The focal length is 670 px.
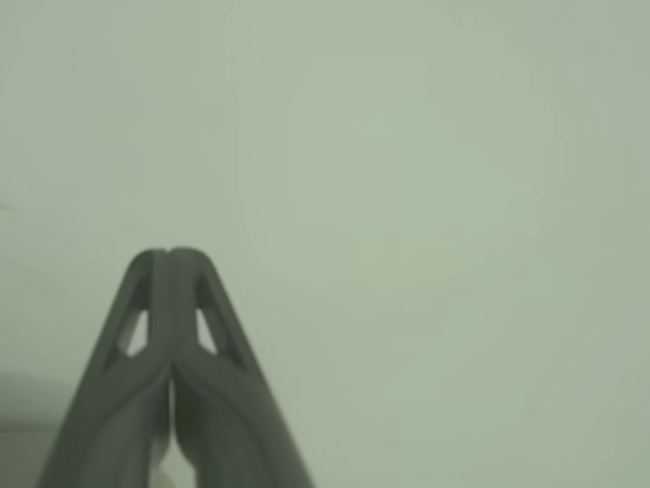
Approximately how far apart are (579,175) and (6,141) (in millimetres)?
494

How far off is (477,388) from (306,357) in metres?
0.168

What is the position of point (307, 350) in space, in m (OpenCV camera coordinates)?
(-0.018, 0.103, 0.670)

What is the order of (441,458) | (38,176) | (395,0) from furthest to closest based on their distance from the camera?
(441,458) > (38,176) > (395,0)

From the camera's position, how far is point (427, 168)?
0.563m

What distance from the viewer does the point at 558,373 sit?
691 mm

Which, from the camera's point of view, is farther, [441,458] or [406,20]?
[441,458]

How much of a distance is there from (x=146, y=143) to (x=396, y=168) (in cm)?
21.8

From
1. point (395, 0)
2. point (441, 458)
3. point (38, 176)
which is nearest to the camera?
point (395, 0)

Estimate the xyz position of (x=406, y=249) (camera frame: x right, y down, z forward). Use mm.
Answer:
(68, 4, 608)

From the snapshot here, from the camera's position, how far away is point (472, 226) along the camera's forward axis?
23.37 inches

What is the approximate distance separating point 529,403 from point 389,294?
191 millimetres

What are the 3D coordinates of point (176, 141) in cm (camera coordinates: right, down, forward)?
(-12.9, -9.0, 57.4)

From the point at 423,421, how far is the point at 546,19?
0.417 m

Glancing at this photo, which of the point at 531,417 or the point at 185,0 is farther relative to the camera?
the point at 531,417

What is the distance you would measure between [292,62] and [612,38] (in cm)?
22.5

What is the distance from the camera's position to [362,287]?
63.2 cm

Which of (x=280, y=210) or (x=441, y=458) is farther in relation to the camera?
(x=441, y=458)

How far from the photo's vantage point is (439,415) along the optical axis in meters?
0.726

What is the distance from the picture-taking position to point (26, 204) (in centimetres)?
62.4

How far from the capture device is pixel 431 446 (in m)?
0.752

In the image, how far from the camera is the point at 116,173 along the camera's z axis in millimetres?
599

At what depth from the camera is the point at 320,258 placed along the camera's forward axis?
0.616 meters
